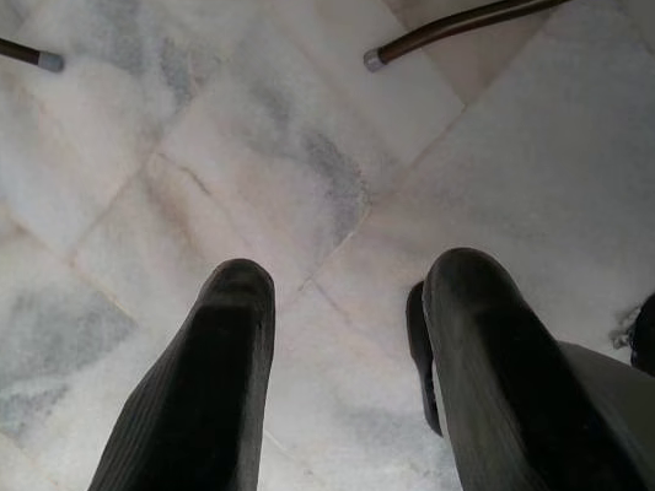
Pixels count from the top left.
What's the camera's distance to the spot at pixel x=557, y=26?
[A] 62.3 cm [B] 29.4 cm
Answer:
A
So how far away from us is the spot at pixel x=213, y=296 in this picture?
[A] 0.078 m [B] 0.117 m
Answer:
A
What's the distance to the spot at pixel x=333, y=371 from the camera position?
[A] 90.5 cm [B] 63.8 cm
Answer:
B
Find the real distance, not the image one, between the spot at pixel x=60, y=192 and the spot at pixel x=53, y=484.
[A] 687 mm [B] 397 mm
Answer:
B
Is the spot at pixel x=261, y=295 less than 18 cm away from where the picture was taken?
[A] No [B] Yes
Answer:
B
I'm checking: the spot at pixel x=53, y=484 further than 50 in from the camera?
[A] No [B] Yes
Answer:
A
